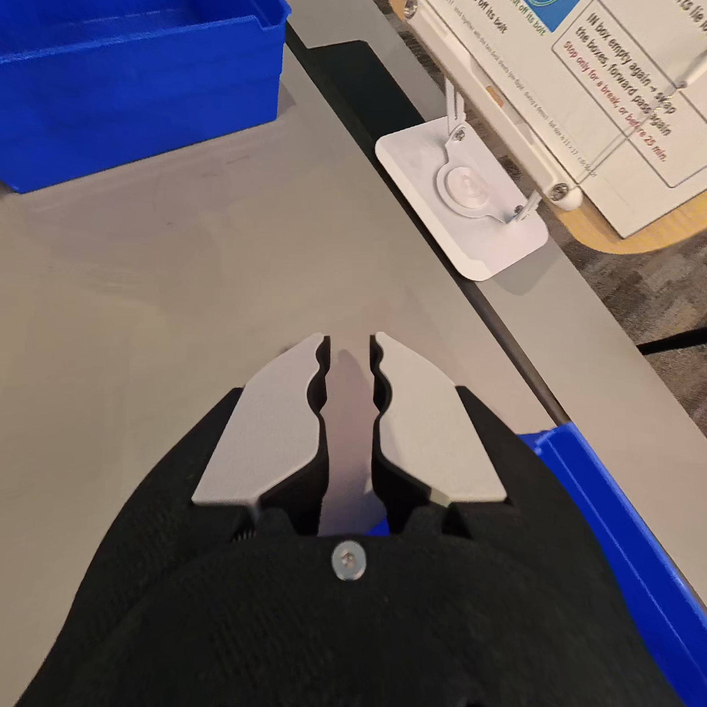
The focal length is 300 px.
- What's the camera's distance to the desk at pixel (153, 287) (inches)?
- 10.8 in.
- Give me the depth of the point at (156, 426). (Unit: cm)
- 24.5 cm.
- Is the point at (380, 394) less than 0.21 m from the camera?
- Yep.
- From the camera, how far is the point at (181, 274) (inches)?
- 11.1 in.
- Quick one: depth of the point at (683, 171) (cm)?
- 18.8 cm.
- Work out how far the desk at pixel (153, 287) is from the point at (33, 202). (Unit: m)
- 0.130 m.
